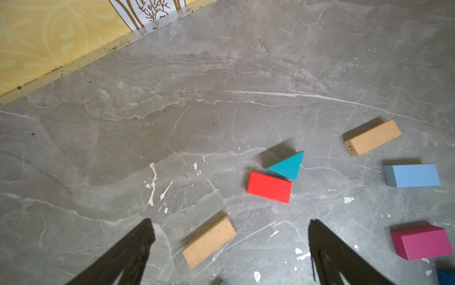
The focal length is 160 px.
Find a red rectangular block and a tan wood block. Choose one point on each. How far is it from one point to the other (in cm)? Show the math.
Red rectangular block: at (269, 187), depth: about 22.5 cm
Tan wood block: at (217, 235), depth: about 21.7 cm
Difference in the image plane: about 9.4 cm
Depth difference = 22.5 - 21.7 = 0.8 cm
Total distance = sqrt(difference in the image plane^2 + depth difference^2) = sqrt(9.4^2 + 0.8^2) = 9.4 cm
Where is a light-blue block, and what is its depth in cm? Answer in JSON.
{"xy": [411, 175], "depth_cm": 22.2}
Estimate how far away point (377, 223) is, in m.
0.225
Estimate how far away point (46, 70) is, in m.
0.280
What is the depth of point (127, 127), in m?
0.264
